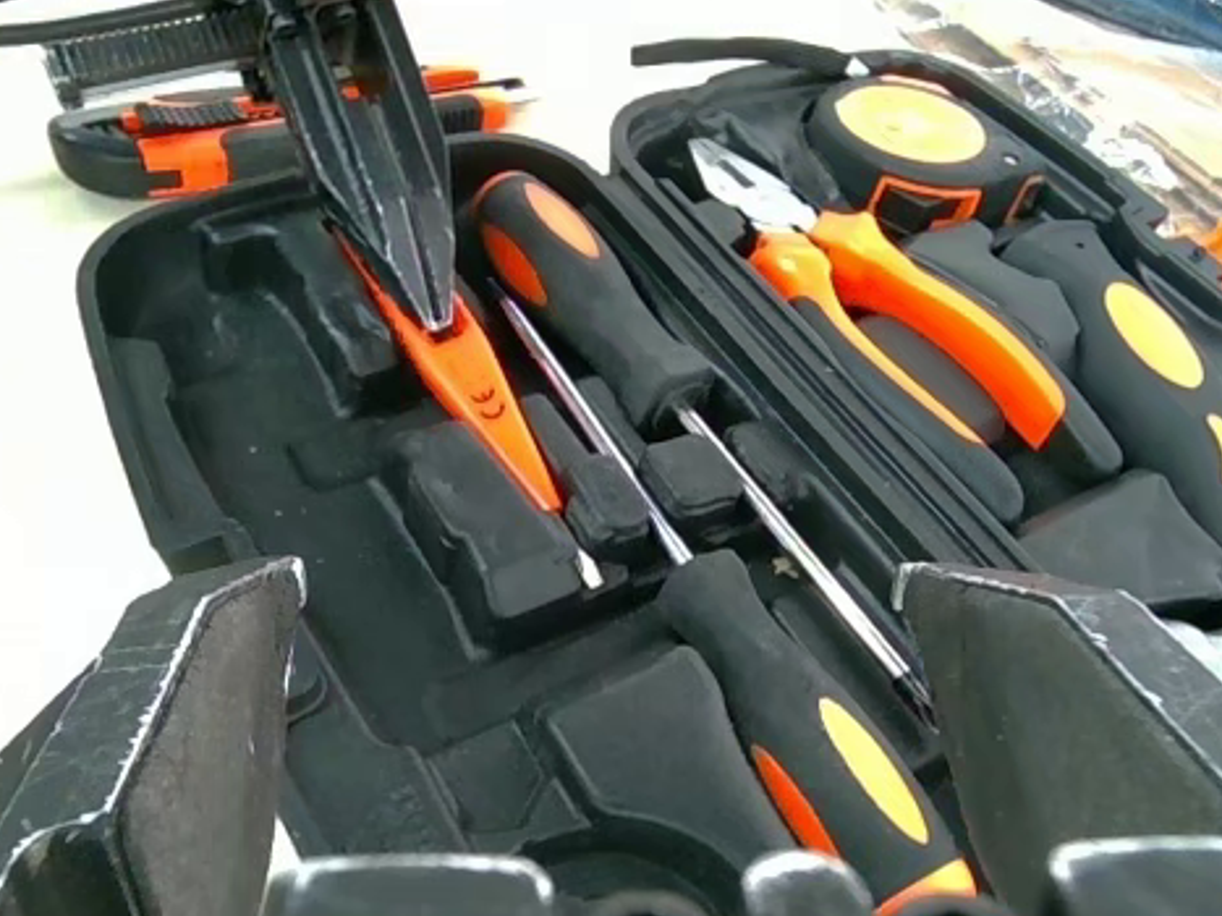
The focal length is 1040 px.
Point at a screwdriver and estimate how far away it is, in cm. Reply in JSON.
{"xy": [841, 789], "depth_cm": 18.8}
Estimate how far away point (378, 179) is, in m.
0.235
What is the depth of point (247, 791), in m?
0.082
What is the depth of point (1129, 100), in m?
0.348
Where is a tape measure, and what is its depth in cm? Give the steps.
Position in the image: (917, 160)
Opposite edges: (820, 96), (1012, 220)
Size in pixels = √((1012 − 820)² + (220 − 96)²) = 229 px
Real size ≈ 6.9 cm
Distance = focal length × real size ÷ size in pixels = 1040 × 6.9 ÷ 229 = 31.3 cm
